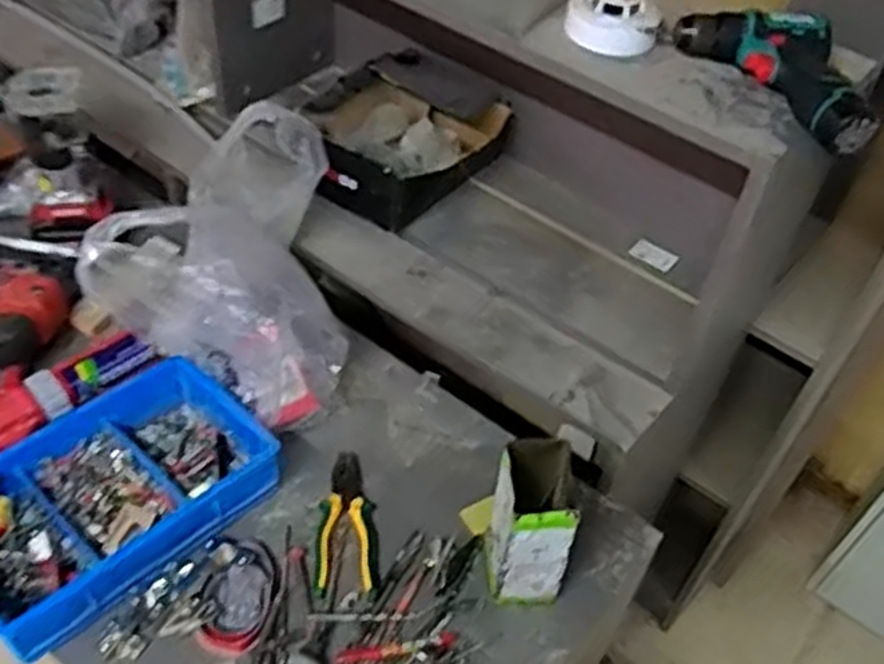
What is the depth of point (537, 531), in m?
0.944
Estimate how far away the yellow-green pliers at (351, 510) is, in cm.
105.8
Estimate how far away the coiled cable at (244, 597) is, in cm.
97.7
